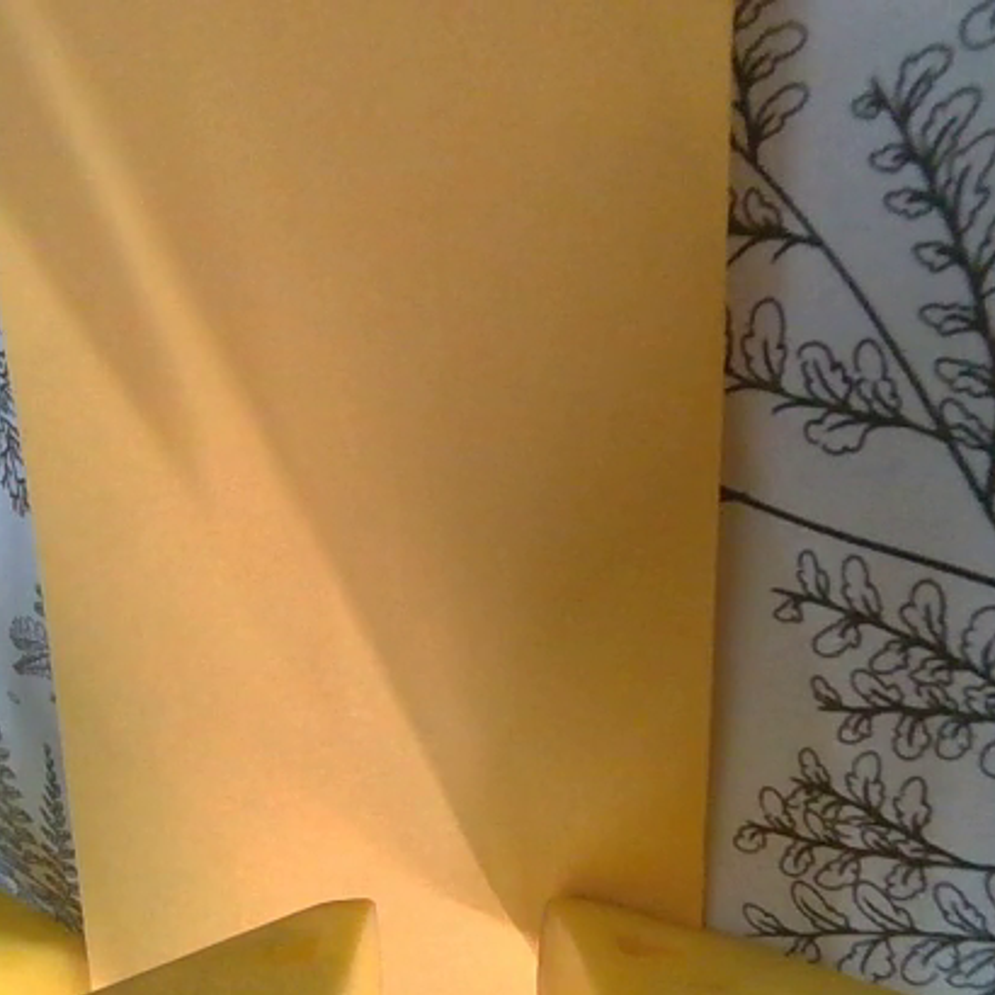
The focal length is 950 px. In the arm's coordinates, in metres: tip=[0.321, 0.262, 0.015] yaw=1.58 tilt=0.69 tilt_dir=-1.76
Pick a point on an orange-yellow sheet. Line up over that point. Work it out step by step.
Orange-yellow sheet: pixel (360, 273)
Spot straight below the gripper: (495, 923)
Gap right in the image ≈ -0.012 m
Gap up in the image ≈ 0.063 m
Image right, in the arm's axes = (cos(yaw), sin(yaw)) = (cos(1.58), sin(1.58)) = (-0.009, 1.000)
Image up, in the arm's axes = (-sin(yaw), cos(yaw)) = (-1.000, -0.009)
Move = gap right × image right + gap up × image up = -0.012 × (-0.009, 1.000) + 0.063 × (-1.000, -0.009) = (-0.063, -0.013) m
New position = tip + move = (0.321, 0.262) + (-0.063, -0.013) = (0.258, 0.249) m
Distance to move = √((-0.063)² + (-0.013)²) = 0.064 m
Already lined up (within 0.02 m)? 0.064 ≥ 0.02, so no
